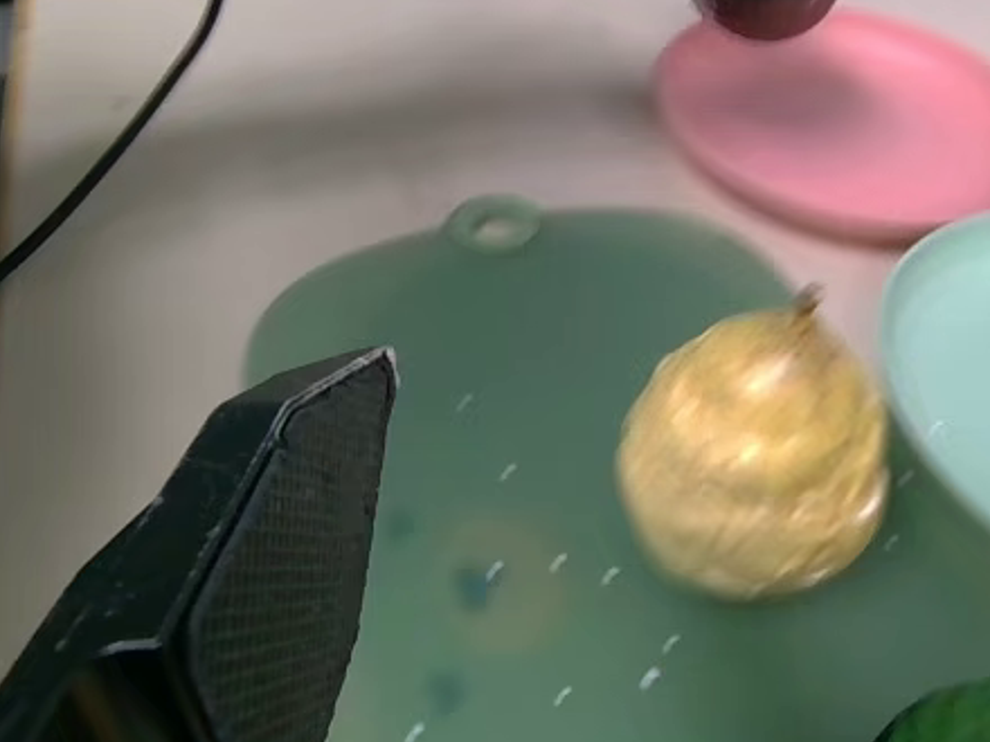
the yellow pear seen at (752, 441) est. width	2.9 in
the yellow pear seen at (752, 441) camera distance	8.5 in
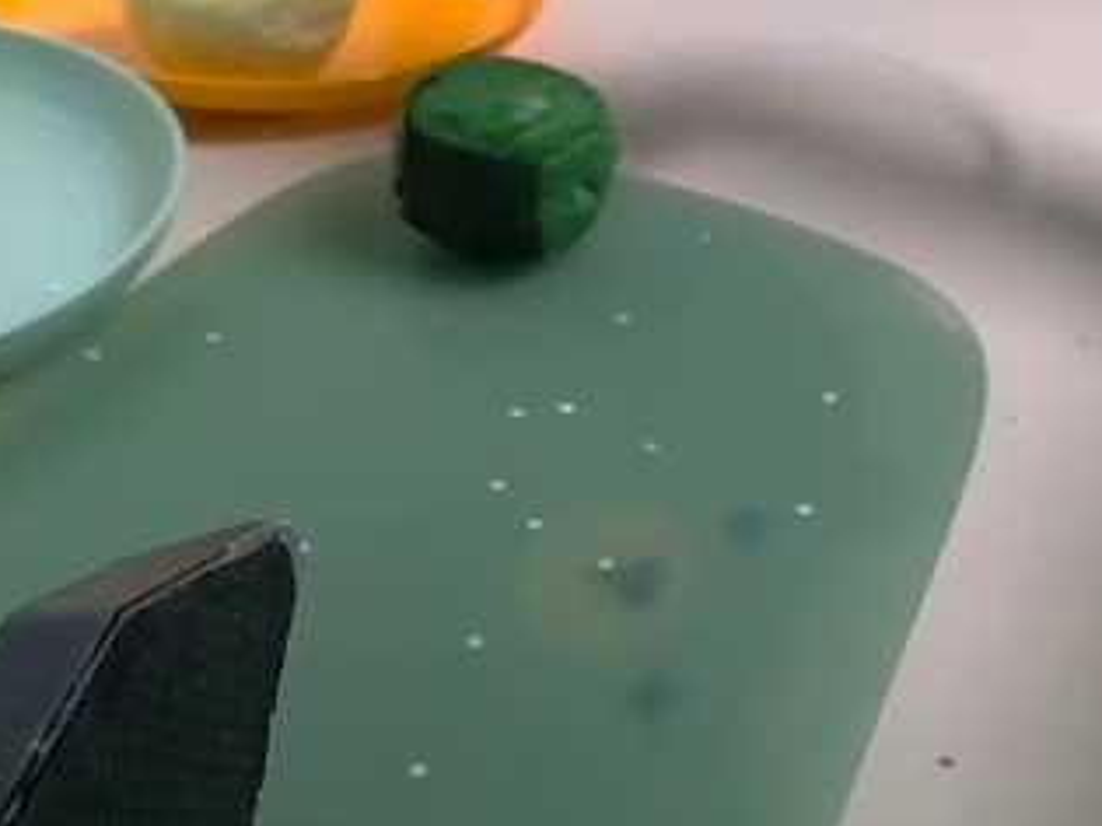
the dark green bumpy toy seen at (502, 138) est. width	2.1 in
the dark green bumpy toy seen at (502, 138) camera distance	13.4 in
